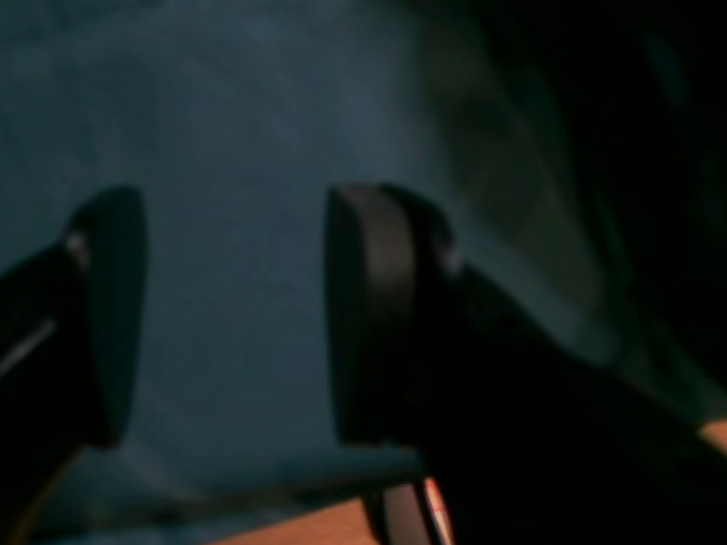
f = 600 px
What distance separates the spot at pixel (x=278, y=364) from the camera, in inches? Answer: 7.7 inches
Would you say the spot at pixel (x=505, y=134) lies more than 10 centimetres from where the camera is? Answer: Yes
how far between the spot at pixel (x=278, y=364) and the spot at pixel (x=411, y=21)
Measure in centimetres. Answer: 11.7 centimetres
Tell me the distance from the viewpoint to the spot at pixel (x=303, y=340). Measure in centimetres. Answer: 19.6 centimetres
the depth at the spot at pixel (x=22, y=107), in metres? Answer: 0.195 metres
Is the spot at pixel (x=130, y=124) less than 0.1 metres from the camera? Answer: No
